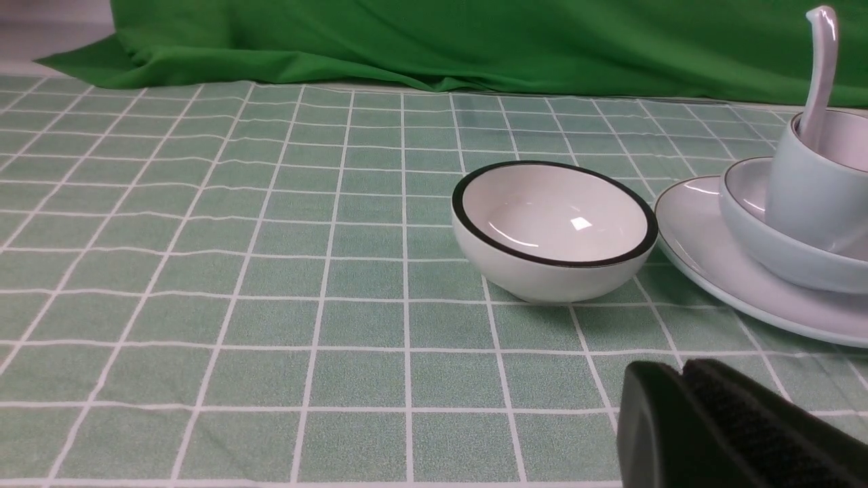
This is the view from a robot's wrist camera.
Q: What's the minimum gripper opening that fits around the black-rimmed white bowl seen at <553, 226>?
A: 4.2 inches.
